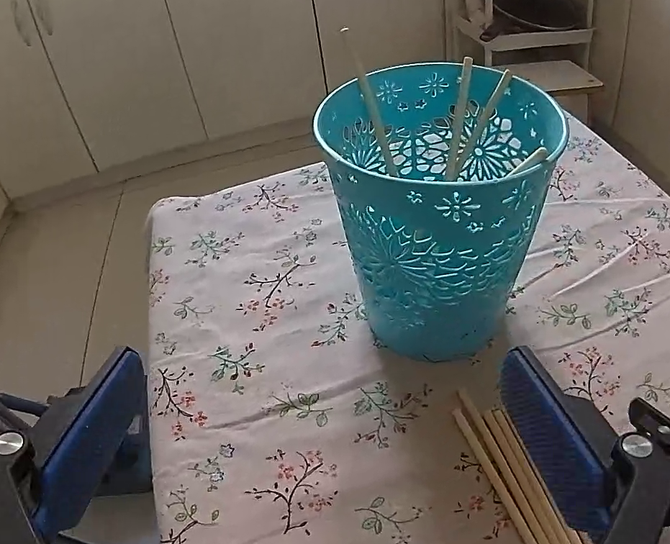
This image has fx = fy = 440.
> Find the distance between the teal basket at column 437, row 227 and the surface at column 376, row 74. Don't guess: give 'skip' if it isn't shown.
118 mm
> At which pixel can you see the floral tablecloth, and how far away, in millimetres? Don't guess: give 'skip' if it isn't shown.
column 293, row 478, 249 mm
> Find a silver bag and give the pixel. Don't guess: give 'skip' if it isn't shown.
skip
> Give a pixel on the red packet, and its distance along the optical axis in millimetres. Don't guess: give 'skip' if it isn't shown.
skip
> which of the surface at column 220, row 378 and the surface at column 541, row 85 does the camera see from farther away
the surface at column 541, row 85
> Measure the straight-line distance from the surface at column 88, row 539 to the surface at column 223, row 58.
1171 mm
